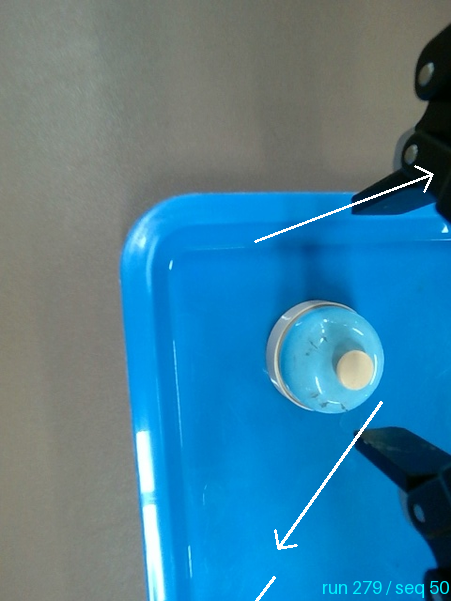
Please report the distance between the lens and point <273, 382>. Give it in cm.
21.4

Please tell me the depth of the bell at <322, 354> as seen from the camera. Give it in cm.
18.2

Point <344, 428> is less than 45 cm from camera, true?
Yes

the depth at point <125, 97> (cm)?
18.9

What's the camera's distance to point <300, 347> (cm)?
18.6

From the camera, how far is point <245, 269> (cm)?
20.7

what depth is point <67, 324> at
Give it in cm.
18.9

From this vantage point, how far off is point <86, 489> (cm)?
19.8

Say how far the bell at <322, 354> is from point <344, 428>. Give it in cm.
7.7

